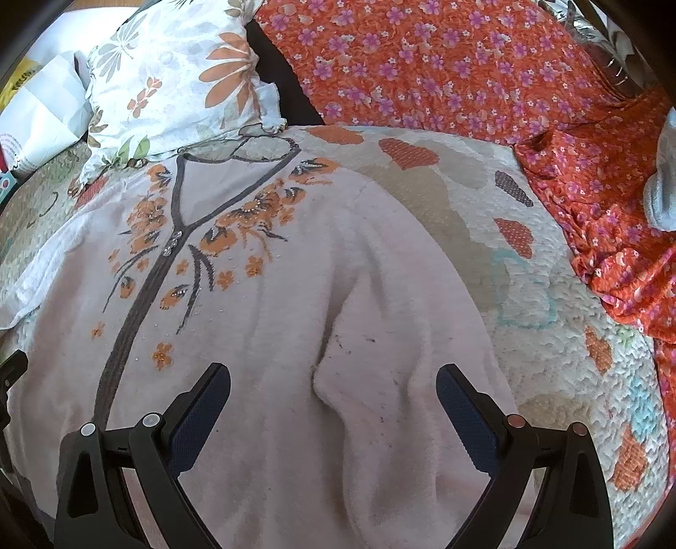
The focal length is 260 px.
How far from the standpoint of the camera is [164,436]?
5.8cm

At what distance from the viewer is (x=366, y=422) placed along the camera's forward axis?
137 mm

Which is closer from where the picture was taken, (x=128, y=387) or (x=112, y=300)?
(x=128, y=387)

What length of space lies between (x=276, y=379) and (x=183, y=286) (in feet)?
0.344

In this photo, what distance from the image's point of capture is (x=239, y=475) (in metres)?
0.113

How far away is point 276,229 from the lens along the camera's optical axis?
8.47 inches

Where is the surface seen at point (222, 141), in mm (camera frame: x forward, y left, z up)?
(332, 174, 233)

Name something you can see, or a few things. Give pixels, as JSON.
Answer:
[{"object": "dark button band", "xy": [147, 295]}]

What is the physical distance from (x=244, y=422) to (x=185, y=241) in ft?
0.542

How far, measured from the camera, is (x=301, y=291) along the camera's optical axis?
7.30 inches

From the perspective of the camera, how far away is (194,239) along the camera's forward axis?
0.208 meters

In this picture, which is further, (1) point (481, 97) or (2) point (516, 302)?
(1) point (481, 97)

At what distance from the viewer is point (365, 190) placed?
251mm

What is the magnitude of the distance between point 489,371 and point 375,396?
0.296ft

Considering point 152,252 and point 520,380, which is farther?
point 152,252

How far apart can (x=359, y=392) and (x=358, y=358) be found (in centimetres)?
2.2

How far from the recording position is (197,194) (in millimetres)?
250

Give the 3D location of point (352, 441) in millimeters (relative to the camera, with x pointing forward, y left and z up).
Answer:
(130, -11, -86)
